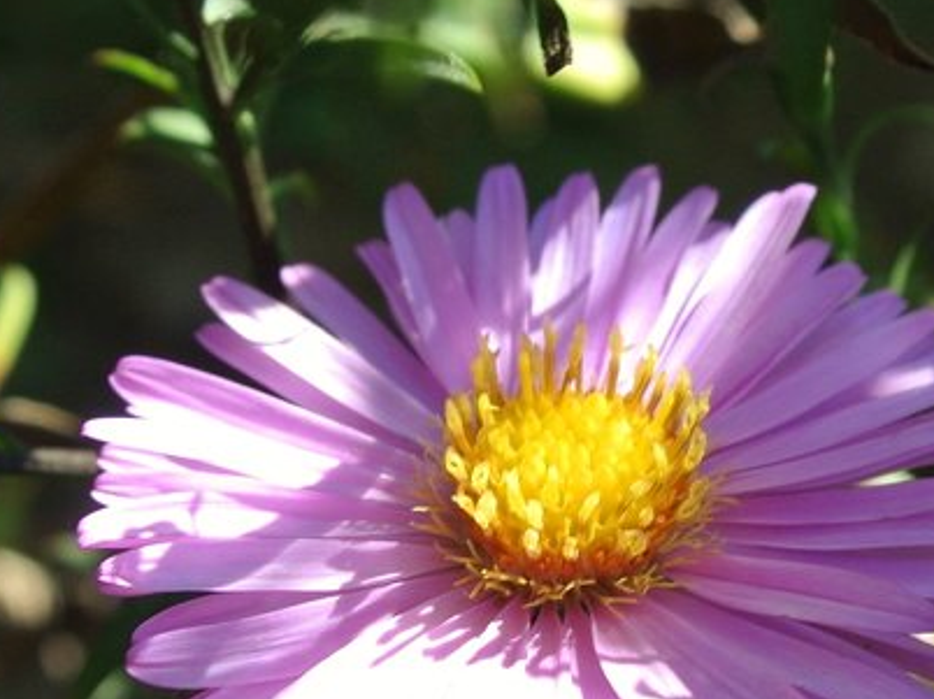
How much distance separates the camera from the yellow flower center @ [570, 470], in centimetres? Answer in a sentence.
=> In this image, the depth of the yellow flower center @ [570, 470] is roughly 13.1 centimetres.
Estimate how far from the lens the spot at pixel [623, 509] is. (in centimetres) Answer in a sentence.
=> The spot at pixel [623, 509] appears at a camera distance of 13.3 centimetres.
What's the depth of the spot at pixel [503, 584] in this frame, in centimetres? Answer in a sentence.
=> The spot at pixel [503, 584] has a depth from the camera of 13.2 centimetres.
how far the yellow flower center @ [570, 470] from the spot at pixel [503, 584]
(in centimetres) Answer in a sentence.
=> The estimated distance from the spot at pixel [503, 584] to the yellow flower center @ [570, 470] is 0.6 centimetres.
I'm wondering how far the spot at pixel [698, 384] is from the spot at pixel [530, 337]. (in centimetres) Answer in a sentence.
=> The spot at pixel [698, 384] lies at a distance from the spot at pixel [530, 337] of about 0.9 centimetres.
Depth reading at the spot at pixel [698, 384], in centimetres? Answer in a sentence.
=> The range from the camera to the spot at pixel [698, 384] is 13.4 centimetres.
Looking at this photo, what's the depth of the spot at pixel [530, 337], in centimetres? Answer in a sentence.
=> Along the camera's viewing axis, the spot at pixel [530, 337] is 13.8 centimetres out.
